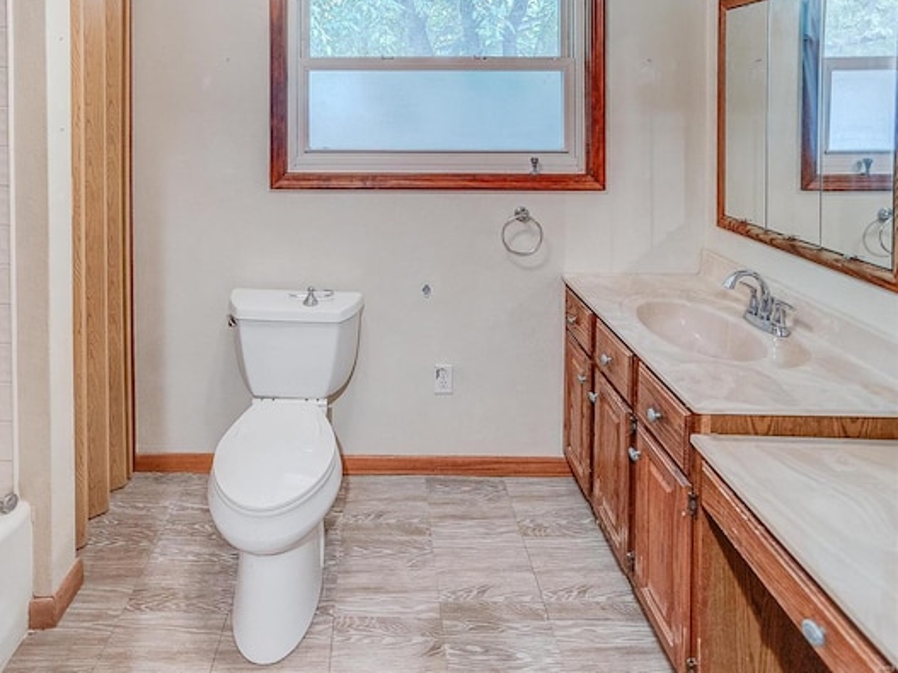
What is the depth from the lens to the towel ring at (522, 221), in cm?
374.6
